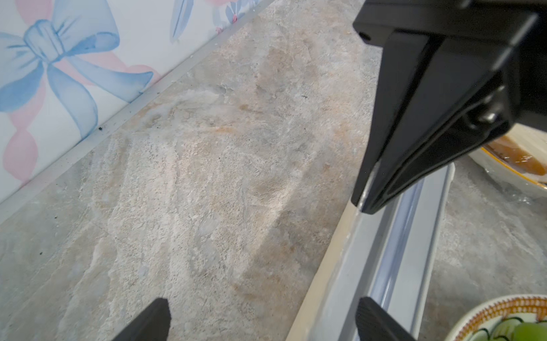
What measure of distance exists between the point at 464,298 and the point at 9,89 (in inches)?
16.59

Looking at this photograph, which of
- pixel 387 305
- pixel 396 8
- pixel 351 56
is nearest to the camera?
pixel 396 8

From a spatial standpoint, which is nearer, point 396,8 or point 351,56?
point 396,8

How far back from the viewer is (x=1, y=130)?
0.633 feet

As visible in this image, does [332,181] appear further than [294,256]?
Yes

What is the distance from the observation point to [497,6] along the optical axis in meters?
0.08

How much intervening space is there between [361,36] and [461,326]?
172 mm

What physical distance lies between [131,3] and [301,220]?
294mm

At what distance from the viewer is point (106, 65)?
0.833 ft

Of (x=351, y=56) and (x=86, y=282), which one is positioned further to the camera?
(x=351, y=56)

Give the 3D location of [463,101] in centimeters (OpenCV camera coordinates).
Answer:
(6.9, -2.4, 8.6)

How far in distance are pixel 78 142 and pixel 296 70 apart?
29.2 centimetres

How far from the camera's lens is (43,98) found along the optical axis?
0.21 metres

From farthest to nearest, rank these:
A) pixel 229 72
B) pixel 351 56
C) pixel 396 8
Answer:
pixel 351 56 > pixel 229 72 > pixel 396 8

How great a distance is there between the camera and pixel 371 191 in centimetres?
11.9

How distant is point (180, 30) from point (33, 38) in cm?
17.3

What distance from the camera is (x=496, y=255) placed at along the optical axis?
0.679 feet

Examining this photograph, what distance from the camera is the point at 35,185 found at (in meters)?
0.22

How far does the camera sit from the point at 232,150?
0.25 m

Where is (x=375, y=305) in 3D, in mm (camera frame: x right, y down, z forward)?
(39, 49, 86)

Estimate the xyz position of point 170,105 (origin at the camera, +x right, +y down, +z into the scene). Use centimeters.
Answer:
(-12.8, -7.5, 27.4)

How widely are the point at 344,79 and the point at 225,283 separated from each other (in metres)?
0.29

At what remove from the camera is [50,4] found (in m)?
0.19
